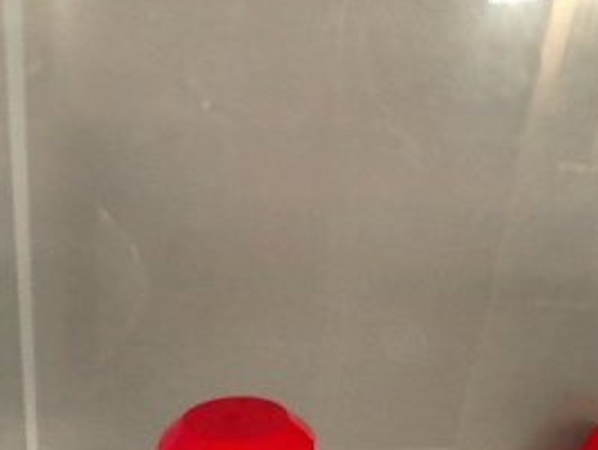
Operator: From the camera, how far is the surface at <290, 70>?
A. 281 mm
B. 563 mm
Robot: A
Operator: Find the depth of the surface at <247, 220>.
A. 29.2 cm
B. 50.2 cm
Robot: A
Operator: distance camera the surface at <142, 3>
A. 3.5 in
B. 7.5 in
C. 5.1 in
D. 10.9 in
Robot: D
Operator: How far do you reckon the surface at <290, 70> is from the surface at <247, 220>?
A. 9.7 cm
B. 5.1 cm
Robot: B
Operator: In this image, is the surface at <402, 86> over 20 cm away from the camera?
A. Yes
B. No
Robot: A
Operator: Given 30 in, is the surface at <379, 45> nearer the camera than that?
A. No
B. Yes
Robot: B
